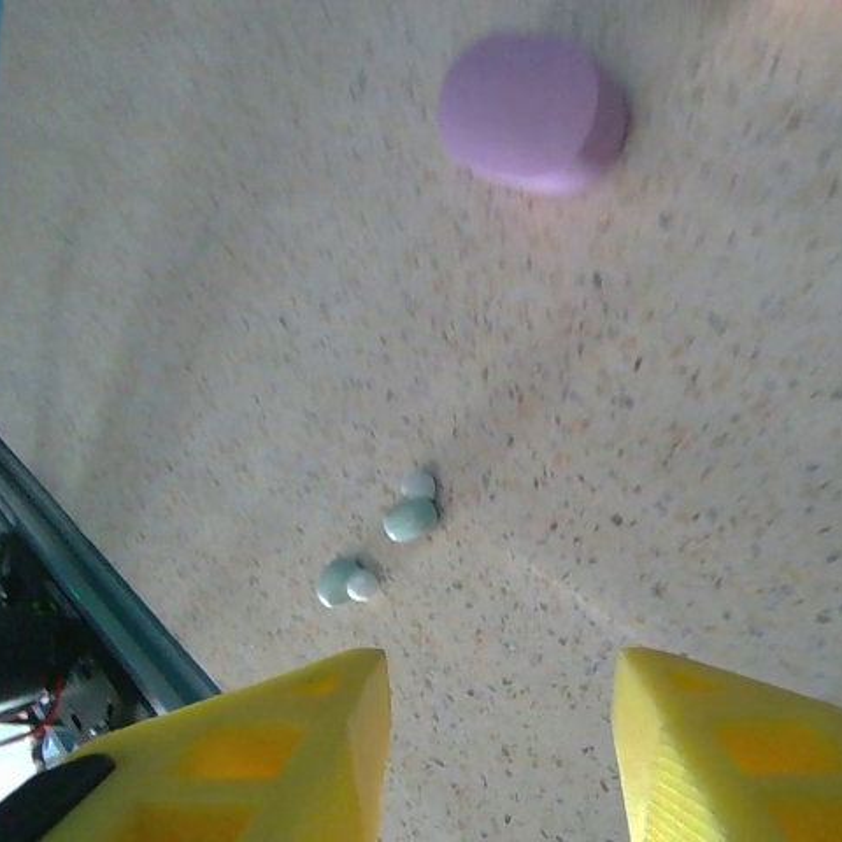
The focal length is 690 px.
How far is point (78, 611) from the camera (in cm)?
44.5
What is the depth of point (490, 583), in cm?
24.3
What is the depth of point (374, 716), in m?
0.08
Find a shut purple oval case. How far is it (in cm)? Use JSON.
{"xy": [532, 109], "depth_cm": 19.4}
